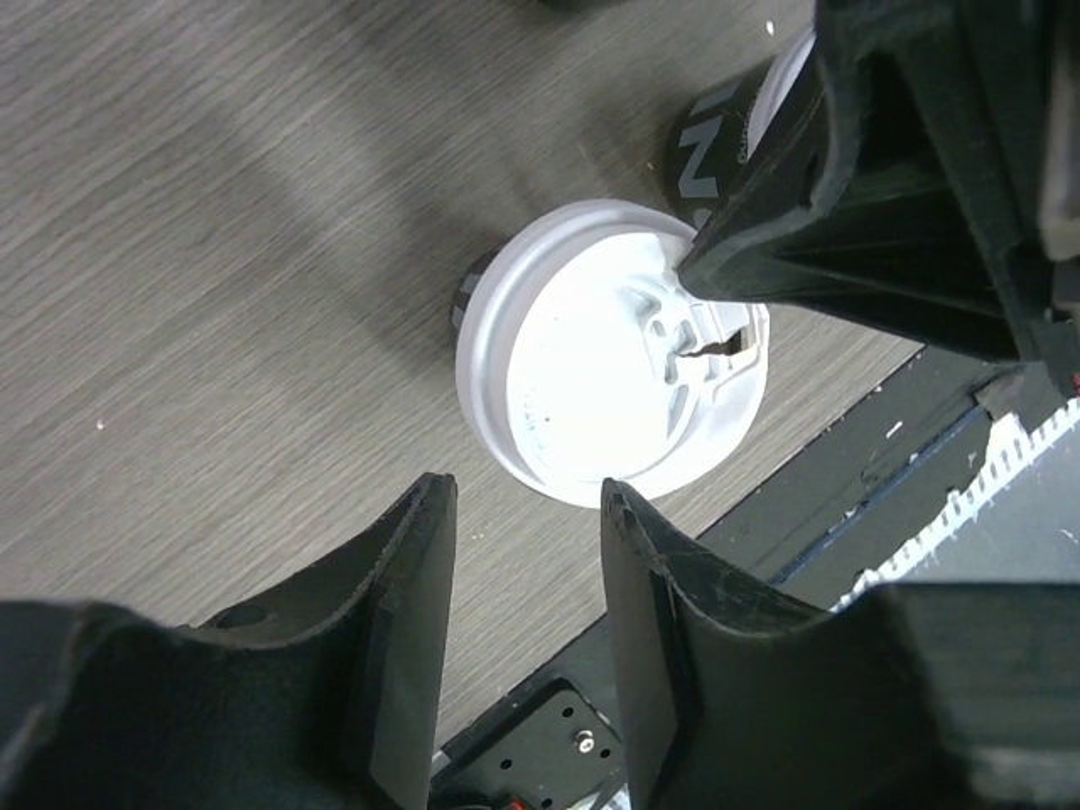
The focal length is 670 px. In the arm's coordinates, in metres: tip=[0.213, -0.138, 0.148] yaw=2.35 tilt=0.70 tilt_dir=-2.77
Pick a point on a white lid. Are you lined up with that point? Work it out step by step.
White lid: pixel (583, 388)
Where the gripper would land, going straight down: (490, 448)
Error right in the picture ≈ 0.024 m
Error up in the picture ≈ 0.016 m
Picture right, in the arm's axes = (cos(yaw), sin(yaw)) = (cos(2.35), sin(2.35)) = (-0.703, 0.711)
Picture up, in the arm's axes = (-sin(yaw), cos(yaw)) = (-0.711, -0.703)
Move = error right × picture right + error up × picture up = 0.024 × (-0.703, 0.711) + 0.016 × (-0.711, -0.703) = (-0.028, 0.006) m
Goal = tip + move = (0.213, -0.138) + (-0.028, 0.006) = (0.185, -0.132) m
Distance to move = √((-0.028)² + 0.006²) = 0.029 m
Lined up (within 0.02 m)? 0.029 ≥ 0.02, so no
